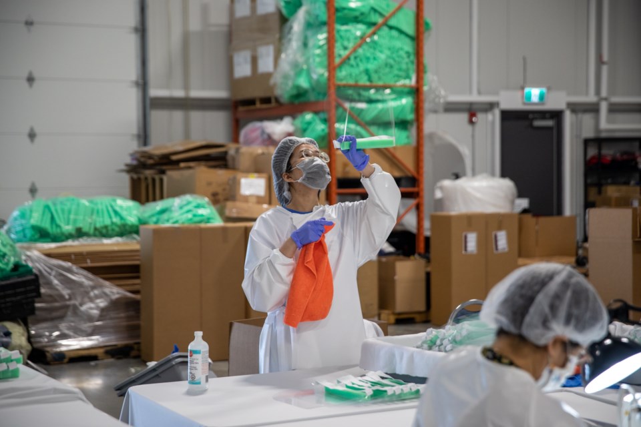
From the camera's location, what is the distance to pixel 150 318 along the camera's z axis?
5.99m

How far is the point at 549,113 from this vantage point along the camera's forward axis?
11.8 metres

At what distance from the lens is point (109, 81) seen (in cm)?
942

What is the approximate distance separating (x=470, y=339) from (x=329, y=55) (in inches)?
216

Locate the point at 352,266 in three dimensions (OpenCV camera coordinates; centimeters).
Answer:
(14, 23, 345)

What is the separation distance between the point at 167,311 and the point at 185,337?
0.25 meters

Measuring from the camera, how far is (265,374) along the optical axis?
307 cm

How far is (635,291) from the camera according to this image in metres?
6.02

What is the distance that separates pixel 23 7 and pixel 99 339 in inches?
180

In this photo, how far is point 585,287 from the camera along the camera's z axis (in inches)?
68.3

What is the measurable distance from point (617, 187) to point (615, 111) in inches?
59.5

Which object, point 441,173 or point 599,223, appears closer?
point 599,223

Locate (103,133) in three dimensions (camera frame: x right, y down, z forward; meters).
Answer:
(-2.56, -0.95, 9.43)

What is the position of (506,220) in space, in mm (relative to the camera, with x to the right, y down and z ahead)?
(1817, 69, 7801)

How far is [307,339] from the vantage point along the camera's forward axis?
10.9 feet

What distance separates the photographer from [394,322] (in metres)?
7.69

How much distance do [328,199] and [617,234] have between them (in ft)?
9.84

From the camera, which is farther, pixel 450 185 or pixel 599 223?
pixel 450 185

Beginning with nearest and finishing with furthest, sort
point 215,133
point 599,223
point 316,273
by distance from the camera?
point 316,273, point 599,223, point 215,133

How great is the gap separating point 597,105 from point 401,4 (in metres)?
5.20

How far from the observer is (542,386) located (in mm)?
1787

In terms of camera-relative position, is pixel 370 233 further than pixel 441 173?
No

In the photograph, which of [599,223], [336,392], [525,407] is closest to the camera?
[525,407]
